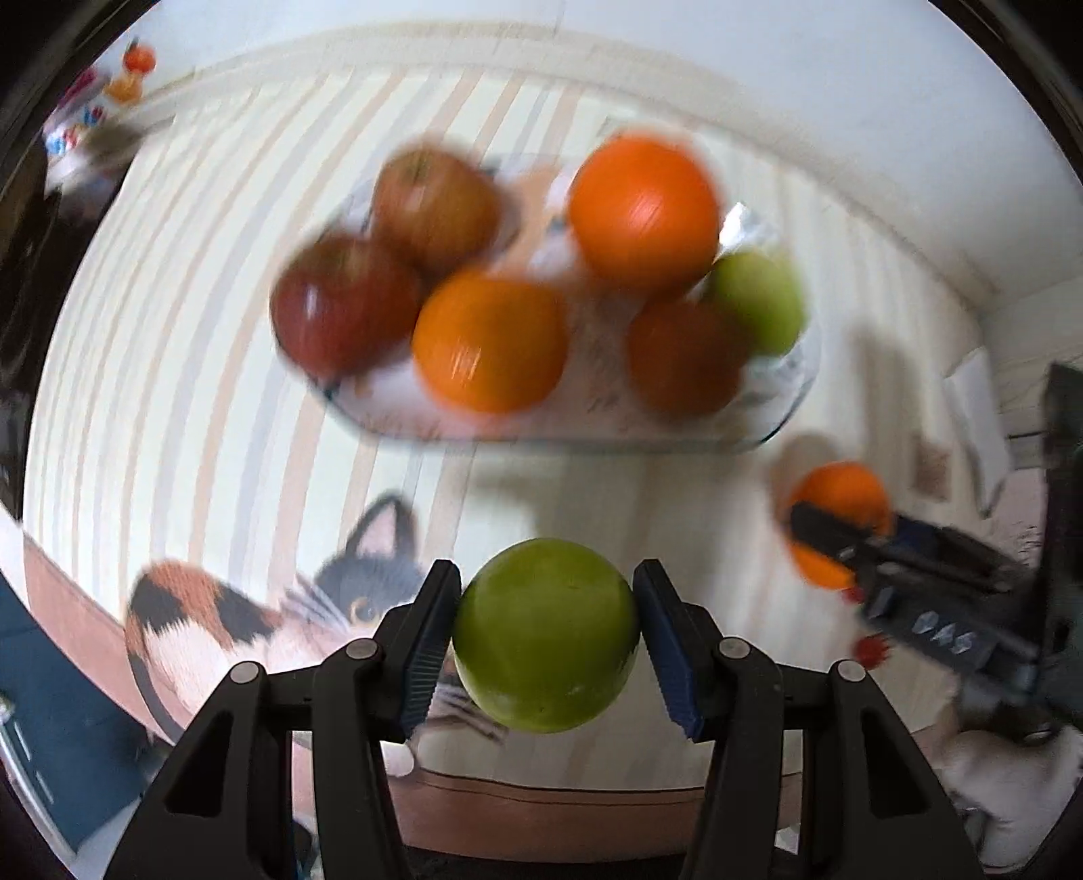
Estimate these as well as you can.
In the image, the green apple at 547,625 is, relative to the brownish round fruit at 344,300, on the right.
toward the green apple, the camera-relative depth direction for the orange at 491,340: closer
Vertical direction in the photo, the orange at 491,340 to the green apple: down.
